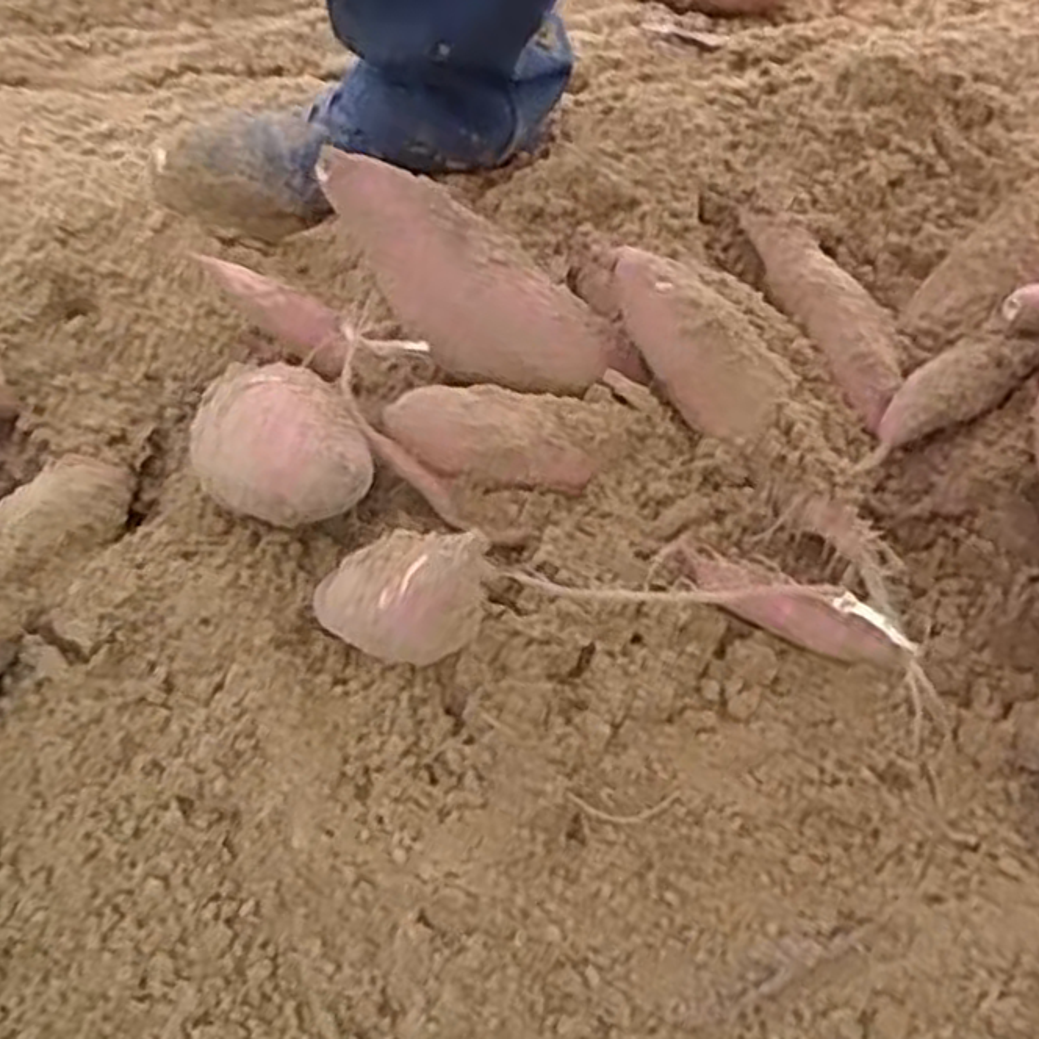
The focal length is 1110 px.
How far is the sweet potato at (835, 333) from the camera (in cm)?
65.2
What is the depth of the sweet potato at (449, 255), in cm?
60.2
